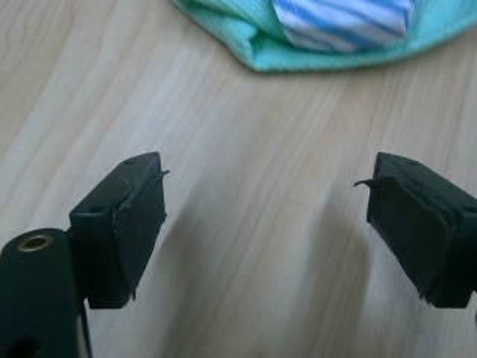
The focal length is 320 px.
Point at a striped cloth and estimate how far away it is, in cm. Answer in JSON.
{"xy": [327, 26], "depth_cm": 11.9}
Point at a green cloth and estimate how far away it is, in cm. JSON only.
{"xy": [240, 21], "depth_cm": 13.1}
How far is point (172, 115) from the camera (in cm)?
12.9
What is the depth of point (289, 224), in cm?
11.2
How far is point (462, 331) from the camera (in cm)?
10.0
